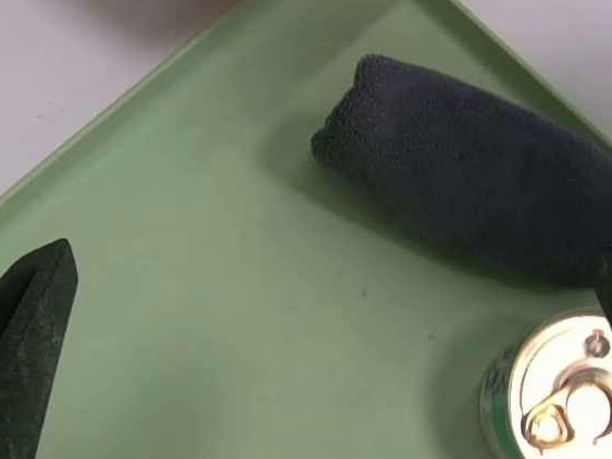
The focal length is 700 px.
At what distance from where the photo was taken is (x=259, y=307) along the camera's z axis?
0.27 m

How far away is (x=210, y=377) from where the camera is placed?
0.851 feet

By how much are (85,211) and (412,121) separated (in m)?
0.13

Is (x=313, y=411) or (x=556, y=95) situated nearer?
(x=313, y=411)

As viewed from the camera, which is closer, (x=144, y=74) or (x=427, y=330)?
(x=427, y=330)

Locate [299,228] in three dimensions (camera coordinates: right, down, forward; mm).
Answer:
(-3, 0, 280)

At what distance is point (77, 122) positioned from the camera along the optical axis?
0.941 feet

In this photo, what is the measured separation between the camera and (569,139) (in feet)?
0.81

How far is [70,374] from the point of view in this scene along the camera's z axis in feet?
0.84

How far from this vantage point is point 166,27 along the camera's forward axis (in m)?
0.30

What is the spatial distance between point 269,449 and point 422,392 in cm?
6.2

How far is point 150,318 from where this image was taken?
264 millimetres

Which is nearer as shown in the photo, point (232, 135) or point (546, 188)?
point (546, 188)

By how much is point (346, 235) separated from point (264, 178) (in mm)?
40

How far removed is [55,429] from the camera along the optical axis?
0.815 ft

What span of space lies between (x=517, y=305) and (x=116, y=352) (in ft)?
0.52

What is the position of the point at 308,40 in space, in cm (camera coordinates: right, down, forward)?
(0.1, -8.0, 30.7)

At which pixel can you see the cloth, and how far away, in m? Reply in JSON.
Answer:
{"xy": [486, 177], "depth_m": 0.241}
